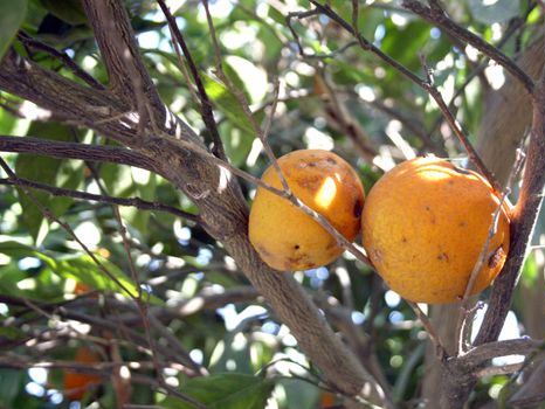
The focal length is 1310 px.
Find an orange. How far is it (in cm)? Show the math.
Pixel: (433, 230)
Edges: (379, 180), (489, 283)
Size in the image = sqrt((489 - 379)^2 + (283 - 180)^2) = 151 px
Actual size: about 7.3 cm
Distance from the camera = focal length * actual size / size in the image = 1310 * 7.3 / 151 = 63.3 cm
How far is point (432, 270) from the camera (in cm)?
63.3
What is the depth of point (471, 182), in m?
0.648
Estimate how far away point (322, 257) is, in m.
0.674
